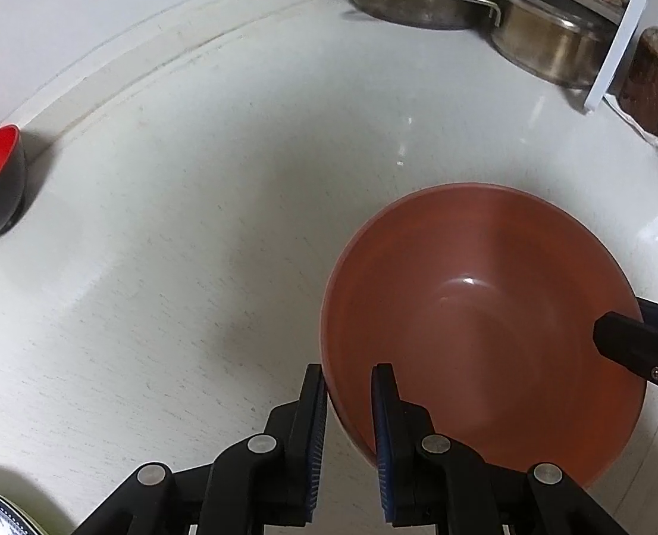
### Is the terracotta bowl near (480,330) nearer to the point the photo was taken from than the spot at (507,489)? Return a boolean.
False

### Is the spot at (295,51) nearer to the point the photo was taken from than the spot at (256,380)? Return a boolean.
False

### Is the spot at (613,103) nearer to the point the photo was taken from than the spot at (473,228)? Return a boolean.
False

### Is the spot at (543,202) nearer to the point the photo was taken from than the spot at (519,477)? Return a boolean.
False

